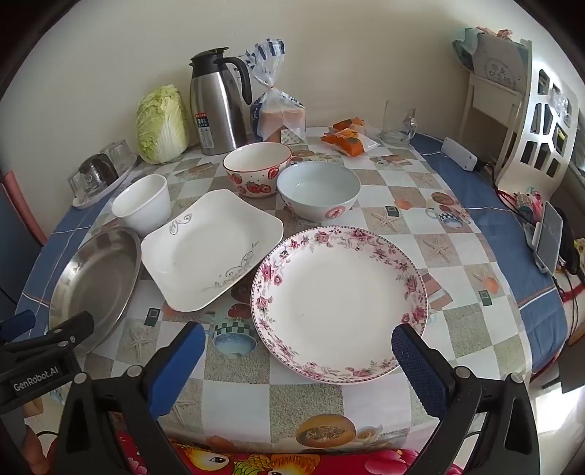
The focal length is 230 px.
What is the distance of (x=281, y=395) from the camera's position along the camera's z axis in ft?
0.58

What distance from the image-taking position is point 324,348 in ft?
0.67

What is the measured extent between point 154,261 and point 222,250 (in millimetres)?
101

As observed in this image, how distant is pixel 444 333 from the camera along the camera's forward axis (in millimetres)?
205

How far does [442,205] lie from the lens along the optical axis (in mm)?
343

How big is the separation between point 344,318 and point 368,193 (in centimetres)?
23.4

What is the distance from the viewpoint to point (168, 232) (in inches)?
11.62

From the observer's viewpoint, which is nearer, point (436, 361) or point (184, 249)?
point (436, 361)

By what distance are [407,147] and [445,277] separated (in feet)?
1.37

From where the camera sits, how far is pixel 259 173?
309mm

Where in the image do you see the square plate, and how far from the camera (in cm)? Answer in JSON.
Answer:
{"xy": [212, 249], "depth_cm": 28.9}

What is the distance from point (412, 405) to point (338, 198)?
282 mm

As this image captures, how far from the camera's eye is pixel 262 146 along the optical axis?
37.6 centimetres

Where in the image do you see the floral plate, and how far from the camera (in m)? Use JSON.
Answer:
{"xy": [338, 303], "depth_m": 0.235}

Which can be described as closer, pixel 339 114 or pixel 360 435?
pixel 360 435

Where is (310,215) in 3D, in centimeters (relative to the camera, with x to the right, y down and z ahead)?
(1.7, -5.3, 27.9)

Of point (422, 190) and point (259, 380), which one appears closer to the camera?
point (259, 380)

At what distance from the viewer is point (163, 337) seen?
212 millimetres

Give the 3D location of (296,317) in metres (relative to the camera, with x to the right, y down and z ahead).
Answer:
(0.000, 0.061, 0.225)
